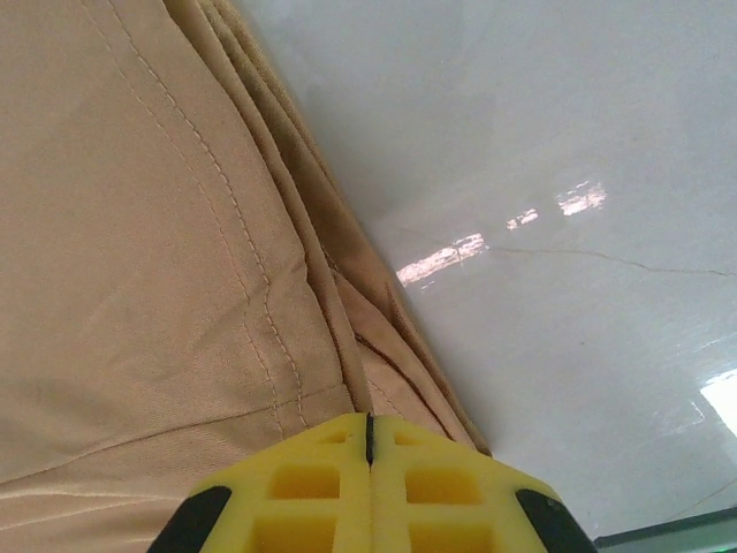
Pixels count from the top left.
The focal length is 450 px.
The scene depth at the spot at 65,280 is 5.3 inches.
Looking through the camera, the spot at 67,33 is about 4.1 inches away.
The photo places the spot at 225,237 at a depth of 4.9 inches.
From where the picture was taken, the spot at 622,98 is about 4.3 inches away.
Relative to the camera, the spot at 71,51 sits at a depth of 4.2 inches.
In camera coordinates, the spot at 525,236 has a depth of 5.0 inches.
